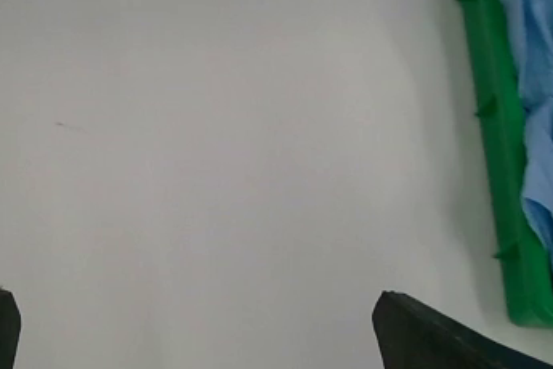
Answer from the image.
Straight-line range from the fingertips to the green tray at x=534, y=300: 322mm.
